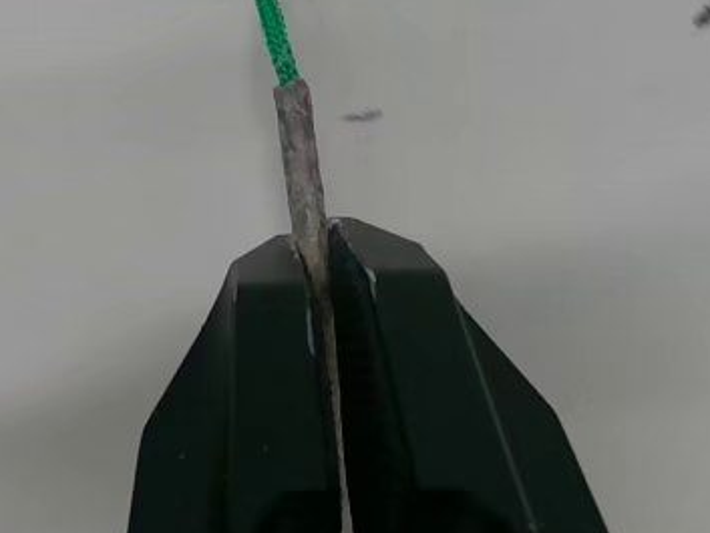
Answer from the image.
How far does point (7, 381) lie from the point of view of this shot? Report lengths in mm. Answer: approx. 104 millimeters
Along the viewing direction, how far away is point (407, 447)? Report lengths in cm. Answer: approx. 6.5 centimeters
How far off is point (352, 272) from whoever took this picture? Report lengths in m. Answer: approx. 0.084 meters
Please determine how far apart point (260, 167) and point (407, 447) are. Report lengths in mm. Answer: approx. 59 millimeters
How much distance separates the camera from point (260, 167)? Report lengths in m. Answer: approx. 0.114 meters
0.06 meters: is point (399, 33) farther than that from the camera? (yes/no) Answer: yes
